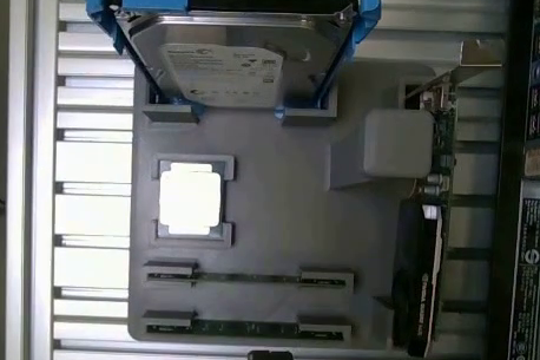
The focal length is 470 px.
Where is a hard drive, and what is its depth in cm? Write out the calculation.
Location: (226, 40)
Opposite edges: (106, 32), (360, 41)
Size in the image = √((360 − 106)² + (41 − 32)²) = 254 px
True size ≈ 11.3 cm
Depth = focal length × true size ÷ size in the image = 470 × 11.3 ÷ 254 = 20.9 cm
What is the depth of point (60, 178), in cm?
34.9
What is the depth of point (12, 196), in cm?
34.9
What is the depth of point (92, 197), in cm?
34.9
